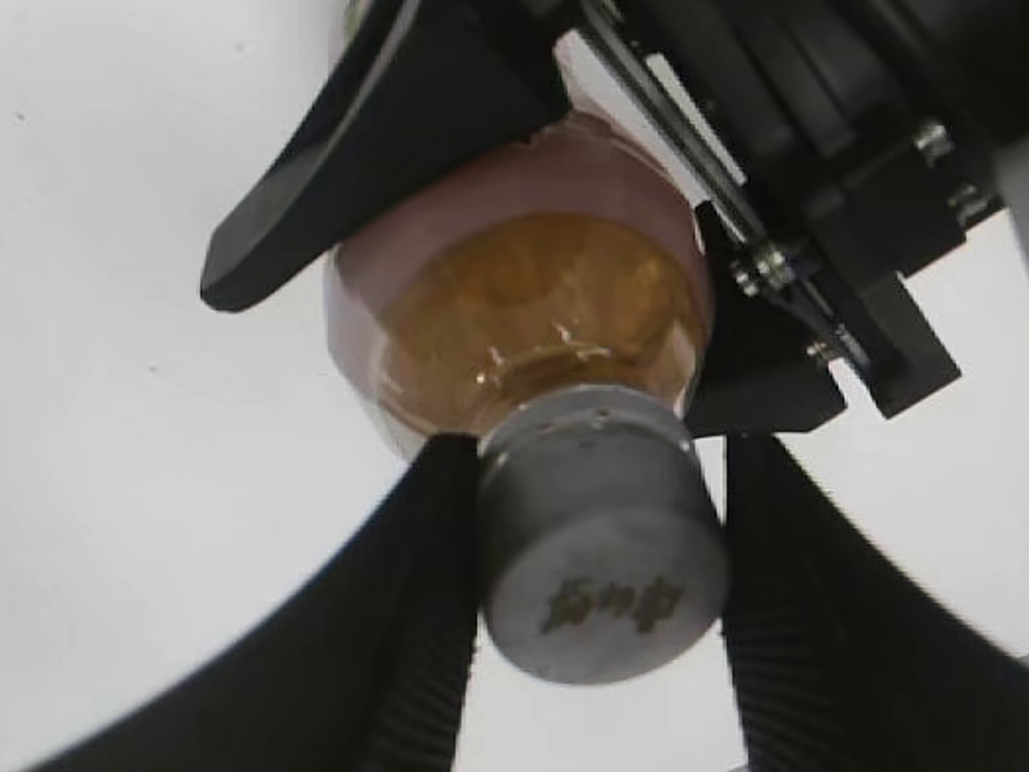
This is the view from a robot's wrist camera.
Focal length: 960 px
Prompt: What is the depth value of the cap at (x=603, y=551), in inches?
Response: Approx. 4.1 in

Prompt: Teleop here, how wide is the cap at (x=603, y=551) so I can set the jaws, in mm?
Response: Approx. 27 mm

